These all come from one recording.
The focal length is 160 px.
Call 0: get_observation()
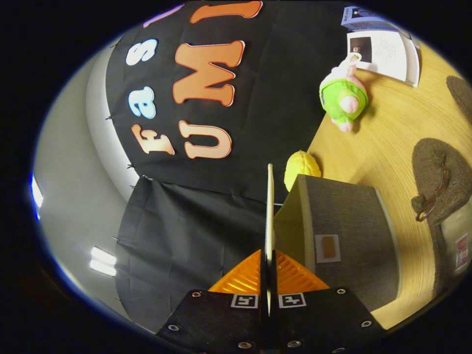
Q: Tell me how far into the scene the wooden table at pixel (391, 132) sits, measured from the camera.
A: 17.5 cm.
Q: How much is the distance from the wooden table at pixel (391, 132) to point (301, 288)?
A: 31.0 cm.
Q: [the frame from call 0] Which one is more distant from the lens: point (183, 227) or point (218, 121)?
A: Point (183, 227).
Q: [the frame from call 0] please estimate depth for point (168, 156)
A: 104.4 cm.
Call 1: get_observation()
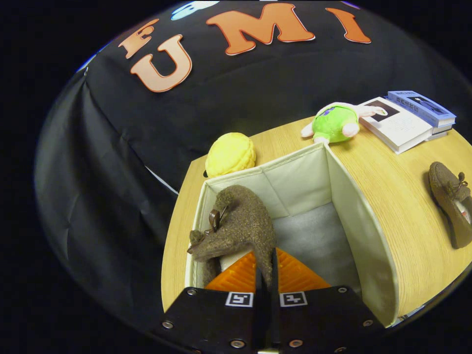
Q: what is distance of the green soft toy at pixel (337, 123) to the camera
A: 29.9 cm.
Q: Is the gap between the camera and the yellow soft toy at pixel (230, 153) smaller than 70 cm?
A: Yes.
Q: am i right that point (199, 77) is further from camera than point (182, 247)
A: Yes.
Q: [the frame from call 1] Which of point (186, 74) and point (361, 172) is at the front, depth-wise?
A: Point (361, 172).
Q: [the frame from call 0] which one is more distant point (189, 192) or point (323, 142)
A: Point (189, 192).
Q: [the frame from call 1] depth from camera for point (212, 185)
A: 24.3 cm.
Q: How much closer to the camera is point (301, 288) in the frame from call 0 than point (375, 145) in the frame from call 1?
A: 22.8 cm.
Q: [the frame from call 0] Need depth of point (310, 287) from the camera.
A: 7.0 cm.
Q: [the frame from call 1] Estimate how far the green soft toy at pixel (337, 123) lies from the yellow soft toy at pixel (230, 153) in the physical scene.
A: 28.3 cm.
